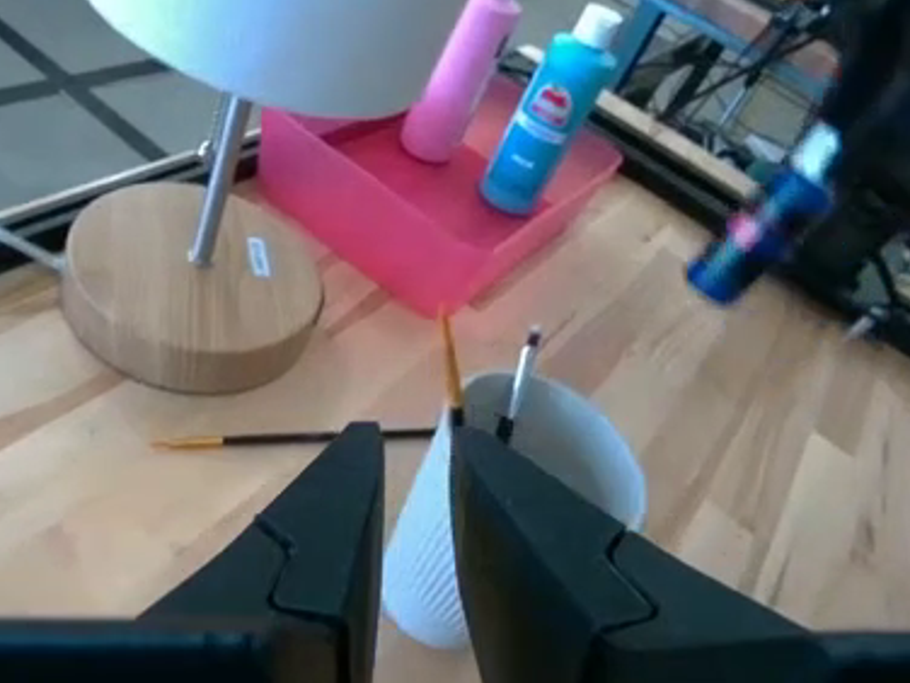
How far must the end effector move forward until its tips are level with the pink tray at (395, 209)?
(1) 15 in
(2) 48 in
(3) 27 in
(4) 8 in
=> 1
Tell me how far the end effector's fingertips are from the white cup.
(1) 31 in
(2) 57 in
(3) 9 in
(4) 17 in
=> 3
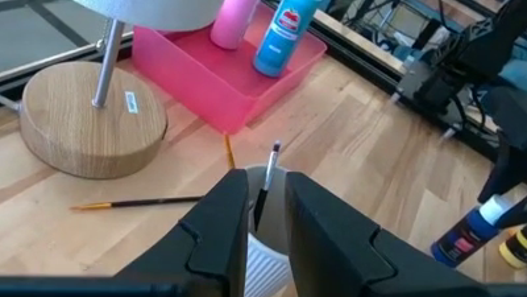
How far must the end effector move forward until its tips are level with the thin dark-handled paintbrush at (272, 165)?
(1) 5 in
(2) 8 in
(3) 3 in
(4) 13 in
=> 2
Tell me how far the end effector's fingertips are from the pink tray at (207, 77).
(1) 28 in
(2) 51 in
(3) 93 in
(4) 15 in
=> 4
